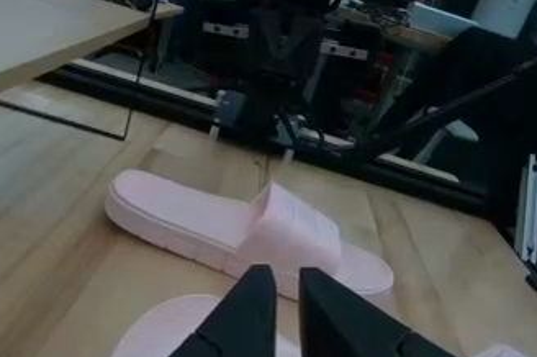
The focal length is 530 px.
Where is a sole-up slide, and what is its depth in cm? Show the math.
Position in the image: (226, 233)
Edge pixels: (116, 177), (391, 282)
Size in the image = √((391 - 116)² + (282 - 177)²) = 294 px
True size ≈ 25.5 cm
Depth = focal length · true size / size in the image = 530 · 25.5 / 294 = 46.0 cm
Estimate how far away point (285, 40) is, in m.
0.566
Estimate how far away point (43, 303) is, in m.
0.343
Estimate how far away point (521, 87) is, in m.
0.717
